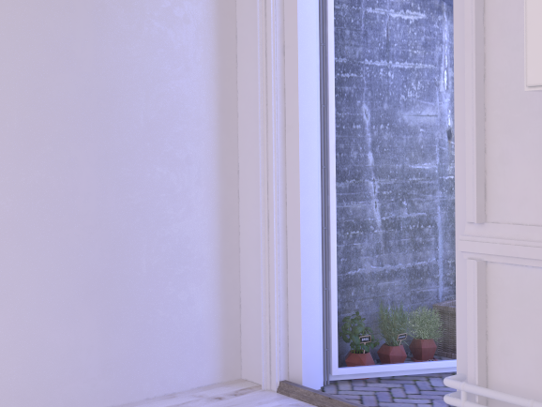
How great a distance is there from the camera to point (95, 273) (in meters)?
3.47

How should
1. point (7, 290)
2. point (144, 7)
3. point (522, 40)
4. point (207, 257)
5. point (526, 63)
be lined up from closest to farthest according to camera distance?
point (526, 63) < point (522, 40) < point (7, 290) < point (144, 7) < point (207, 257)

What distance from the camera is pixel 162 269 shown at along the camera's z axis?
369 centimetres

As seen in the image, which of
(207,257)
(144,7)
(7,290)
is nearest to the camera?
(7,290)

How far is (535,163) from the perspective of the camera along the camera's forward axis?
9.01 feet

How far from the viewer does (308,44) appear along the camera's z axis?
145 inches

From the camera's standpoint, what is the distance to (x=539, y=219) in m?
2.75

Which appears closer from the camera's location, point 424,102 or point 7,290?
point 7,290

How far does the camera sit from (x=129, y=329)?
359 cm

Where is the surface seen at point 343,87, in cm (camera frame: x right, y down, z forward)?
(33, -53, 382)

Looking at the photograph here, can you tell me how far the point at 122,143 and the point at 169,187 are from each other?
31 cm

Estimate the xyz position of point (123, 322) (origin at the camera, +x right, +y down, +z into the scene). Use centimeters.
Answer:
(-64, 51, 357)

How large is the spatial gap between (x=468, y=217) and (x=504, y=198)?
5.8 inches

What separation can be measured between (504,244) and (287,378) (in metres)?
1.37

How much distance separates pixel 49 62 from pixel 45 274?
2.81 ft

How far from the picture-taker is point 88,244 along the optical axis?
345 cm

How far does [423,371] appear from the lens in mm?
4020

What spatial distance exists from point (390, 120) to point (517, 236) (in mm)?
1216

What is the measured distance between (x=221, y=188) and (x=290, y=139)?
1.37 feet

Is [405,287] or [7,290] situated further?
[405,287]

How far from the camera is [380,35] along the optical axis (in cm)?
385

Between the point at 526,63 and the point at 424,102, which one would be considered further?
the point at 424,102

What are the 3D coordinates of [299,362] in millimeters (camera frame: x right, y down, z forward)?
(125, 706, 3750)
